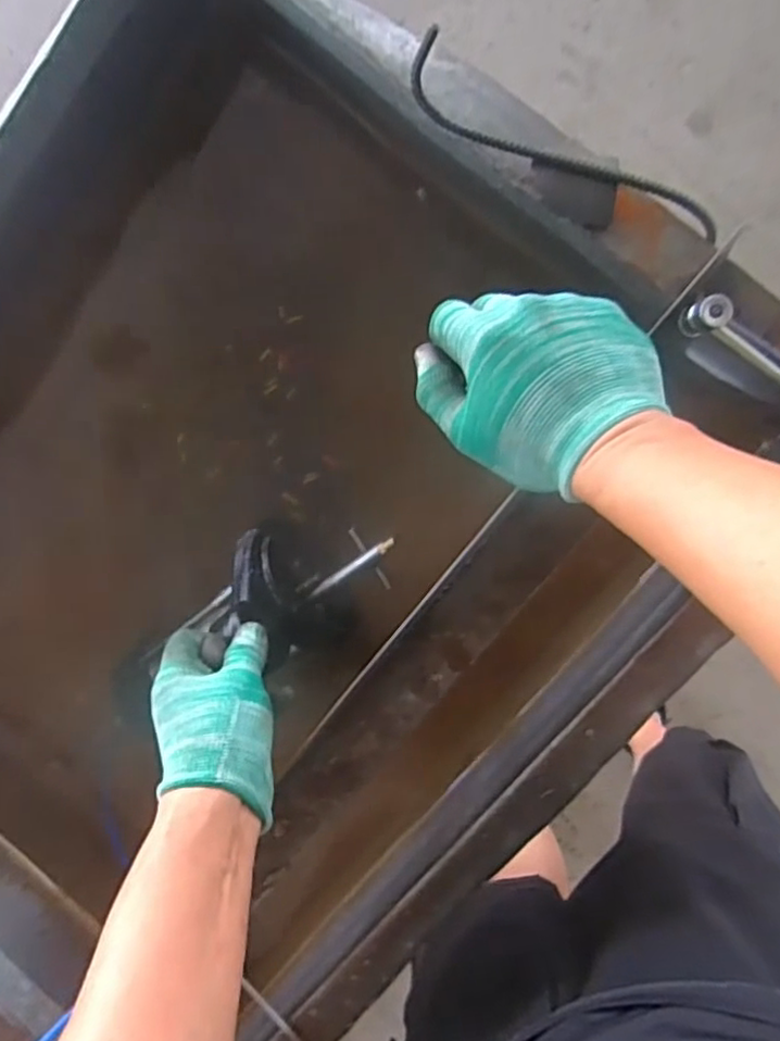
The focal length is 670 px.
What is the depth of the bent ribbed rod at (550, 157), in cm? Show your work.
Opposite edges: (419, 44), (714, 243)
Physical size ≈ 20.4 cm
Size in pixels = √((714 − 419)² + (243 − 44)²) = 356 px
Distance = focal length × physical size / size in pixels = 670 × 20.4 / 356 = 38.4 cm
